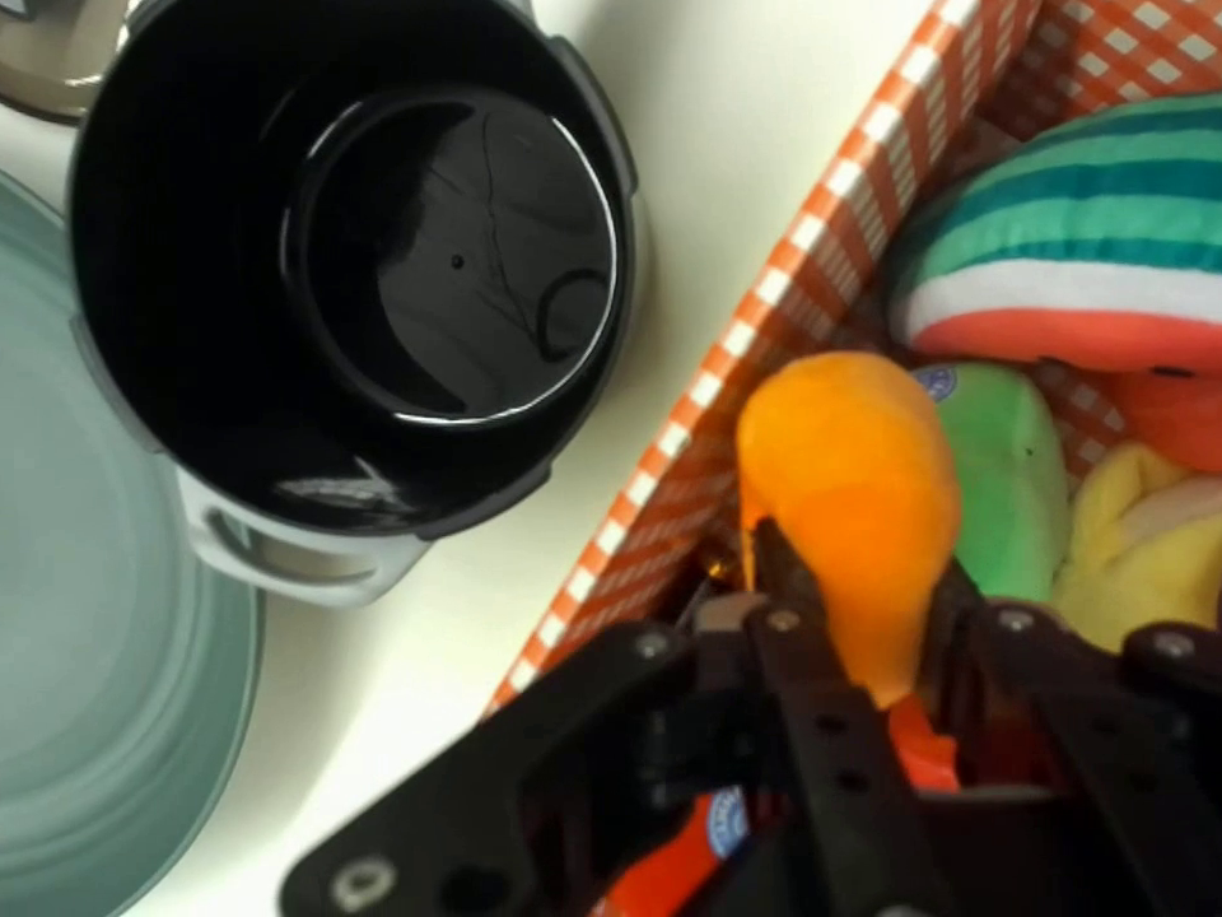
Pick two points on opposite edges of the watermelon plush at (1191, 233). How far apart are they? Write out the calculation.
Actual span ≈ 5.2 cm
Opposite edges: (1177, 371), (1206, 94)
Span in pixels = √((1206 − 1177)² + (371 − 94)²) = 279 px
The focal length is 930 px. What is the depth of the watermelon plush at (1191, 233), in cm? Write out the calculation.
Depth = focal length × actual span / span in pixels = 930 × 5.2 / 279 = 17.3 cm
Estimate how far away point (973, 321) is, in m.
0.200
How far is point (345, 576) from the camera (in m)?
0.210
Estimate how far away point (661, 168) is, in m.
0.255
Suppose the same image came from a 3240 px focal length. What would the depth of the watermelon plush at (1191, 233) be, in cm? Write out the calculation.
Depth = focal length × actual span / span in pixels = 3240 × 5.2 / 279 = 60.4 cm
